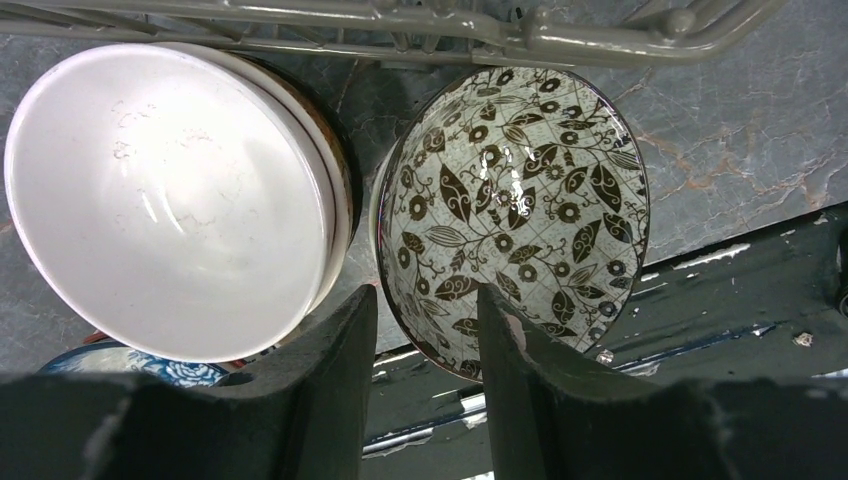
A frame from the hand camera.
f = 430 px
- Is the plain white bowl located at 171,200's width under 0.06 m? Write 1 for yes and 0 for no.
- 0
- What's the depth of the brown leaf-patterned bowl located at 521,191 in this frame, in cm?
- Seen from the camera, the brown leaf-patterned bowl located at 521,191 lies at a depth of 20.3 cm.
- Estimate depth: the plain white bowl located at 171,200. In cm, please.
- The plain white bowl located at 171,200 lies at roughly 18.6 cm from the camera.
